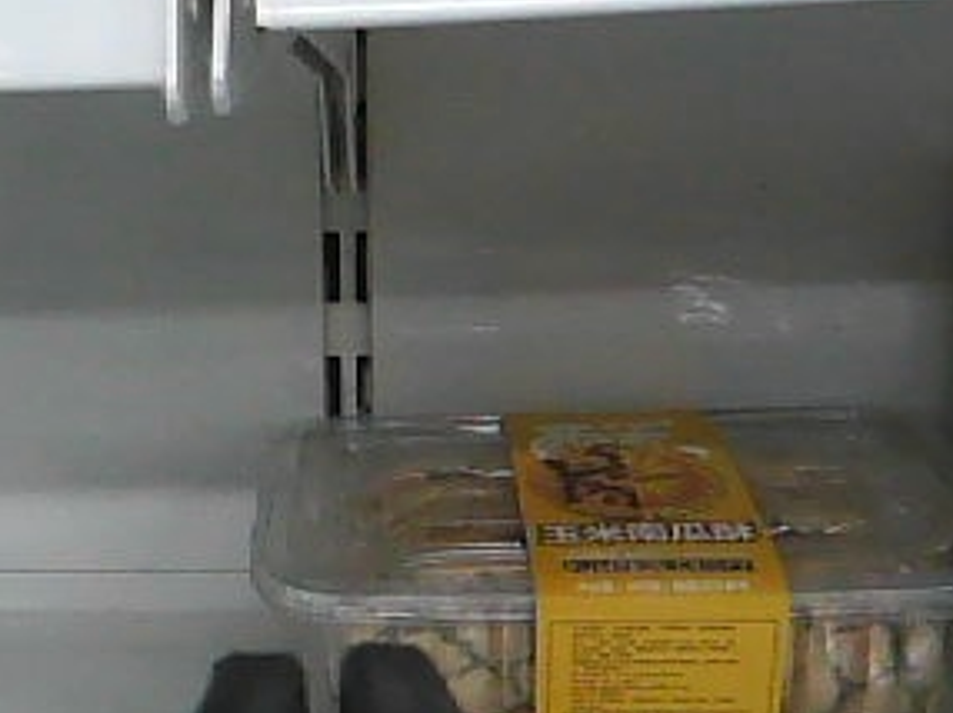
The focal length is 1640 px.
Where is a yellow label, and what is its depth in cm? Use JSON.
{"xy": [651, 611], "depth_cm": 49.1}
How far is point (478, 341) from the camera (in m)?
0.64
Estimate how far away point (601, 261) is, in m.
0.63
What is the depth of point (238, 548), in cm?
67.4
